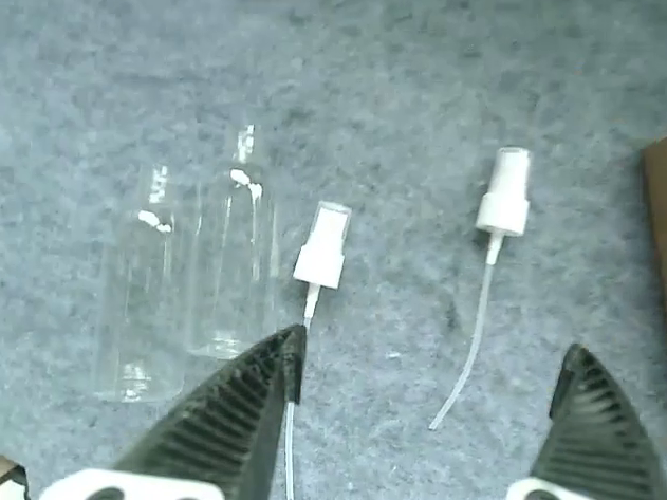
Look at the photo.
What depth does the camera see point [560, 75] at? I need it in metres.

About 0.247 m

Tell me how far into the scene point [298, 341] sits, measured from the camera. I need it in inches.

About 4.7 in

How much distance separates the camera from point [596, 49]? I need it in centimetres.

About 24.7 cm

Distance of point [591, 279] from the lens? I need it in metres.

About 0.239 m

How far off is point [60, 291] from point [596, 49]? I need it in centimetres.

About 30.8 cm

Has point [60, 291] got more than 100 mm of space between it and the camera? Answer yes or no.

Yes

